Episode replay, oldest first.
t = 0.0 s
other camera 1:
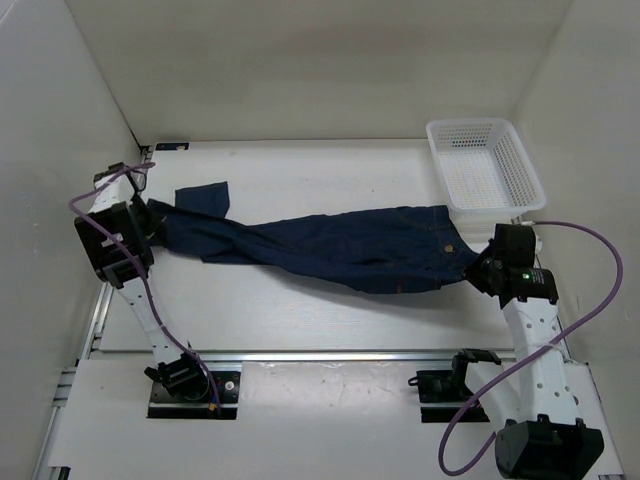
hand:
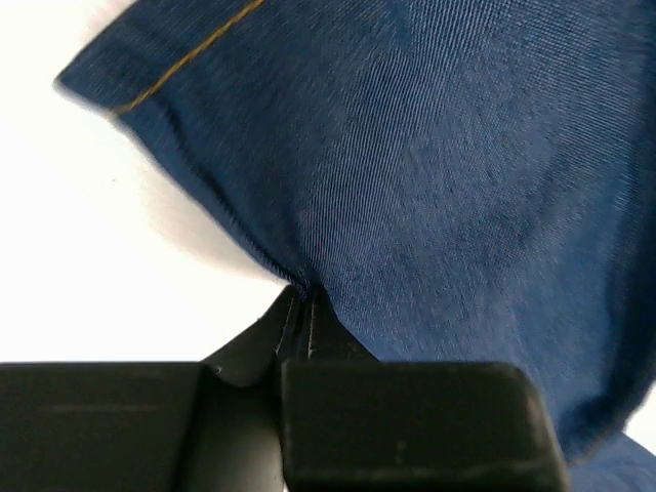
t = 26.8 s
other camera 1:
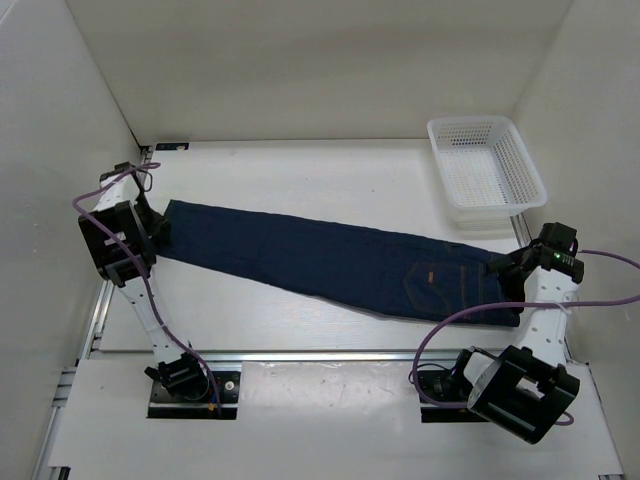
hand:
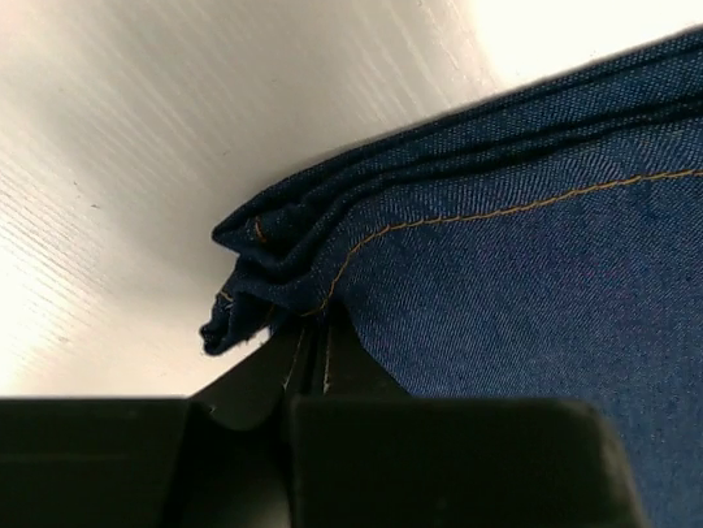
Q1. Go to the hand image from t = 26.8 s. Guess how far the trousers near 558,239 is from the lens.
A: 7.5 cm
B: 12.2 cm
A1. B

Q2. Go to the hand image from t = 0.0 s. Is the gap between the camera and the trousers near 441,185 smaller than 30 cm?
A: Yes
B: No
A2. A

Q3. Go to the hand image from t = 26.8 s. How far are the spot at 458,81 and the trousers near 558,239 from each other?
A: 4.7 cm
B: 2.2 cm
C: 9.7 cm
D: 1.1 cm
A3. A

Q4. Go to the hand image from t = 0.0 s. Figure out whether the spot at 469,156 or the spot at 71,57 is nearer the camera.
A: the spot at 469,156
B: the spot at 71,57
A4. B

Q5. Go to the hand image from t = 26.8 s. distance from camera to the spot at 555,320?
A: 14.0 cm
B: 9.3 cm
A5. A

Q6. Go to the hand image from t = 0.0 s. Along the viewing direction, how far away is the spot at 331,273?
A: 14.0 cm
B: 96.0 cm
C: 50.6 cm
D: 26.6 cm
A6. A

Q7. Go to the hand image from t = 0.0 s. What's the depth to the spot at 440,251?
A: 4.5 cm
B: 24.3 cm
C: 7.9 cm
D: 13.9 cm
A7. D

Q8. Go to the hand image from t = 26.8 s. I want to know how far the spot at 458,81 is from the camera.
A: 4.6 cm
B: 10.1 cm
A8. B

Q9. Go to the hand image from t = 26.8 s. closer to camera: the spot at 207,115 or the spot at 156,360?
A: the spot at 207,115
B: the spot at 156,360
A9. A

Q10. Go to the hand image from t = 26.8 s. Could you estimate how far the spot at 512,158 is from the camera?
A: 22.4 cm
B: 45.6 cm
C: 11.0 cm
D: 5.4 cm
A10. C

